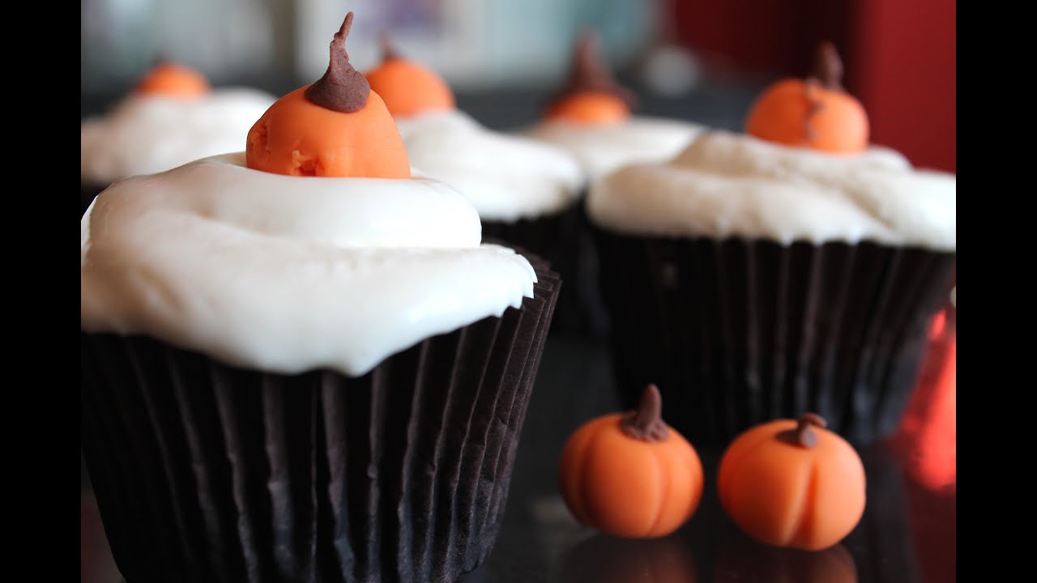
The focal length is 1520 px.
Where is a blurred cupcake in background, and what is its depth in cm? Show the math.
Location: (777, 269)
Endpoints: (615, 359), (951, 176)
Apparent size = √((951 − 615)² + (359 − 176)²) = 383 px
True size ≈ 7.6 cm
Distance from the camera = focal length × true size / apparent size = 1520 × 7.6 / 383 = 30.2 cm
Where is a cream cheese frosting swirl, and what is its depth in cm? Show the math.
Location: (288, 265)
Endpoints: (83, 255), (534, 274)
Apparent size = √((534 − 83)² + (274 − 255)²) = 451 px
True size ≈ 6.4 cm
Distance from the camera = focal length × true size / apparent size = 1520 × 6.4 / 451 = 21.6 cm
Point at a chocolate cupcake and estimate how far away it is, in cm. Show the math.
Location: (305, 357)
Endpoints: (272, 576), (351, 13)
Apparent size = √((351 − 272)² + (576 − 13)²) = 569 px
True size ≈ 8.4 cm
Distance from the camera = focal length × true size / apparent size = 1520 × 8.4 / 569 = 22.4 cm
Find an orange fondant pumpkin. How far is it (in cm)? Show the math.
Location: (330, 126)
Endpoints: (247, 137), (392, 121)
Apparent size = √((392 − 247)² + (137 − 121)²) = 146 px
True size ≈ 2.2 cm
Distance from the camera = focal length × true size / apparent size = 1520 × 2.2 / 146 = 22.9 cm
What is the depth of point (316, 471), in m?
0.226
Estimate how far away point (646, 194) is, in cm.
30.4
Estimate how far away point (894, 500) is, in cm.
27.9
